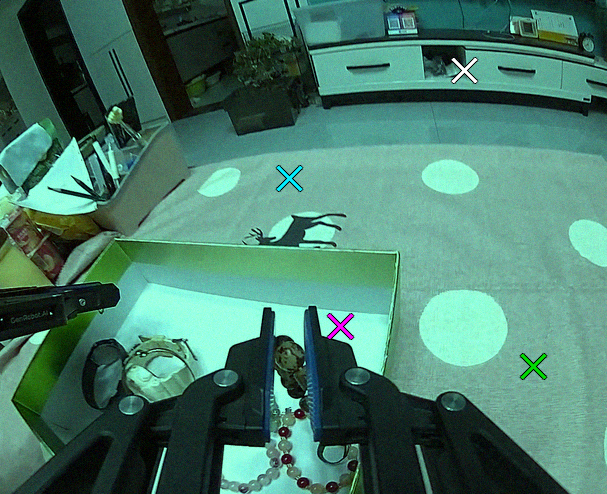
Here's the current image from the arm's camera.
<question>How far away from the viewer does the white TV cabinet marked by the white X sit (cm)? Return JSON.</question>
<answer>{"estimate_cm": 130.9}</answer>
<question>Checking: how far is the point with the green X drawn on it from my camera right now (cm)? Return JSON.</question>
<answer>{"estimate_cm": 17.2}</answer>
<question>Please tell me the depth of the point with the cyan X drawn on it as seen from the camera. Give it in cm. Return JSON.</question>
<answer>{"estimate_cm": 41.7}</answer>
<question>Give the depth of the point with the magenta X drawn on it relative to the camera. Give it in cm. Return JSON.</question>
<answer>{"estimate_cm": 24.1}</answer>
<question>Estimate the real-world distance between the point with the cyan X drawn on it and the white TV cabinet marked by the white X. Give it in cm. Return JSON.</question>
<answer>{"estimate_cm": 150.7}</answer>
